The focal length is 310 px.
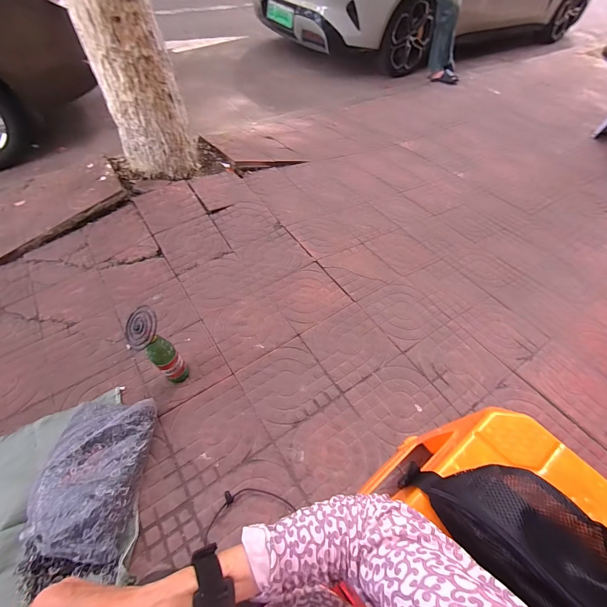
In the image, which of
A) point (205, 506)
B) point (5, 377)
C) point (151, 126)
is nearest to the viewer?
point (205, 506)

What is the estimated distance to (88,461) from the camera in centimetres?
74.5

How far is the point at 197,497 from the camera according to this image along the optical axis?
2.539 ft

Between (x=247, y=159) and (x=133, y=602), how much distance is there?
1.684m

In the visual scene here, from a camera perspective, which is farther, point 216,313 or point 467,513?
point 216,313

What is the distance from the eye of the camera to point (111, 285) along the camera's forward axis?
1.166 m

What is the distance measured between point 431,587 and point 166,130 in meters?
1.632

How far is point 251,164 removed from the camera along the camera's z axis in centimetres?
157.6

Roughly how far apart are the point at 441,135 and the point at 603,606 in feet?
7.663

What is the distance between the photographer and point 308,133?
2.006 m

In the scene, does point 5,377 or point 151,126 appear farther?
point 151,126

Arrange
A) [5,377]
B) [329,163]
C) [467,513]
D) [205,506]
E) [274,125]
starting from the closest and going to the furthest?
[467,513], [205,506], [5,377], [329,163], [274,125]

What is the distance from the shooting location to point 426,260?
128.0 cm

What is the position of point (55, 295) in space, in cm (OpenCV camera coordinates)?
(-89.2, -2.6, 113.1)

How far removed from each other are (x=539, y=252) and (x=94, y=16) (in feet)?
6.384

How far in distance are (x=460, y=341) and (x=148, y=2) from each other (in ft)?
5.347

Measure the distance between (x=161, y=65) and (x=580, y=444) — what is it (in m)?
1.910

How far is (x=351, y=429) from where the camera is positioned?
2.869 feet

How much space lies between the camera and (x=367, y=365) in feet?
3.227

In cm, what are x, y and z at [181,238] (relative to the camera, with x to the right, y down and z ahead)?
(-49.2, -25.9, 126.7)

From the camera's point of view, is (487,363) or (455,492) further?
(487,363)

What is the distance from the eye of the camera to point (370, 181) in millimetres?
1671

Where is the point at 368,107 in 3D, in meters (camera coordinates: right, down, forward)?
(0.493, -1.488, 2.411)
